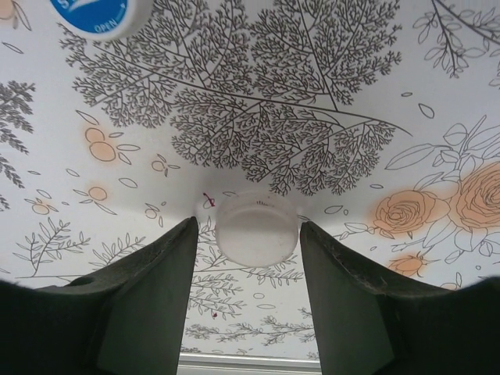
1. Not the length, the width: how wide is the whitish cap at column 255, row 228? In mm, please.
Around 38 mm, I'd say.
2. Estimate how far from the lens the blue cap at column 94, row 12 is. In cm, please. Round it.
Its depth is about 9 cm.
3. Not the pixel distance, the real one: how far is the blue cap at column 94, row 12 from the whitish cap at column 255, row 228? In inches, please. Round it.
approx 4 in
